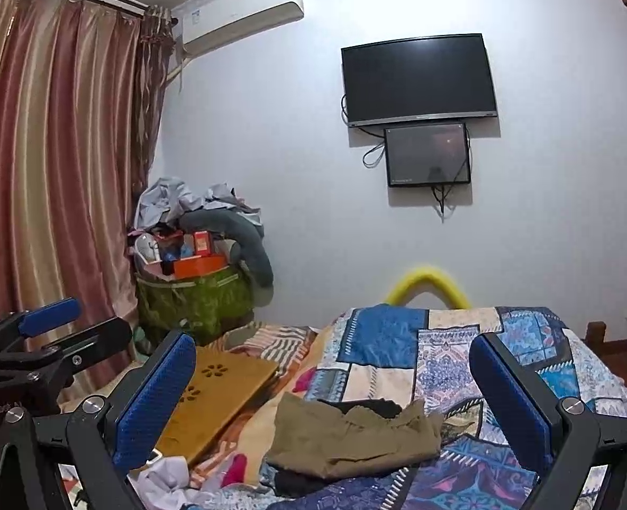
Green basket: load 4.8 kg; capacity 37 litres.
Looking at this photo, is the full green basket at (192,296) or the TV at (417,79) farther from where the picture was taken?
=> full green basket
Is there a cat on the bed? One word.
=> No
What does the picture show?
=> A bedroom with clothes on a patchwork-patterned bed, a full green basket by striped curtains, and screens on the wall, with black and blue grippers in the foreground.
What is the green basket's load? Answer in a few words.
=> 4.8 kg
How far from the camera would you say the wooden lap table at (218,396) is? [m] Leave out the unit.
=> 0.76
